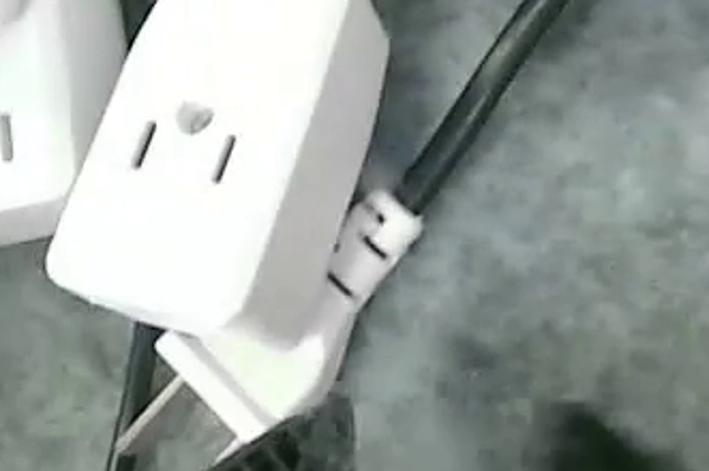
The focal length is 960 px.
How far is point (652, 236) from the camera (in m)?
0.133
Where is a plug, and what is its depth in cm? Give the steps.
Location: (202, 223)
Endpoints: (121, 80), (358, 174)
Apparent size = √((358 − 121)² + (174 − 80)²) = 255 px
Physical size ≈ 3.2 cm
Distance from the camera = focal length × physical size / apparent size = 960 × 3.2 / 255 = 12.0 cm
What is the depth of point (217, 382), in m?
0.135
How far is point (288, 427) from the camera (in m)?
0.118
